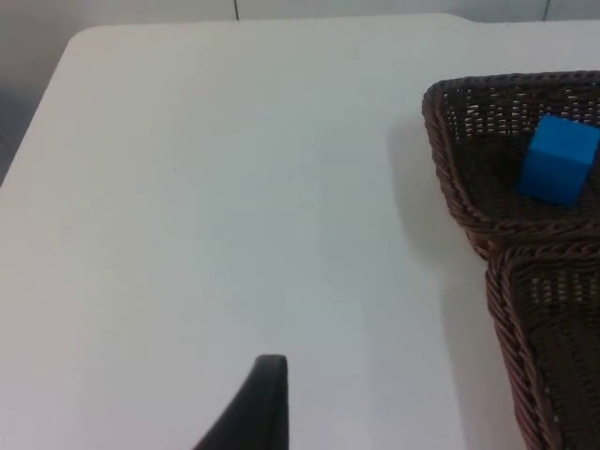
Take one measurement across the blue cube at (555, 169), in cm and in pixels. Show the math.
Actual span: about 7.1 cm
Endpoints: (545, 201), (572, 119)
Span in pixels = sqrt((572 - 545)^2 + (201 - 119)^2) = 86 px
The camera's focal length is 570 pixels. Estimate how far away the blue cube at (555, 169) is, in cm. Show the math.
Depth = focal length * actual span / span in pixels = 570 * 7.1 / 86 = 47.1 cm
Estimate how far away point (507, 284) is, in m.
0.39
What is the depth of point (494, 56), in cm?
67.3
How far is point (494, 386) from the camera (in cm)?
41.1
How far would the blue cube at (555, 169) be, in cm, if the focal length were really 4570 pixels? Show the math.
Depth = focal length * actual span / span in pixels = 4570 * 7.1 / 86 = 377.3 cm
